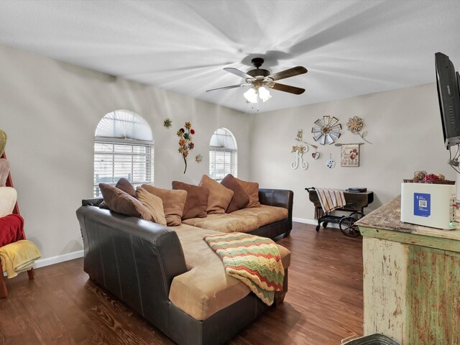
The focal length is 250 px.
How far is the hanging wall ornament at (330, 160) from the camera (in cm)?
468.8
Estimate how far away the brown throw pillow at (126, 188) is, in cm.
262.7
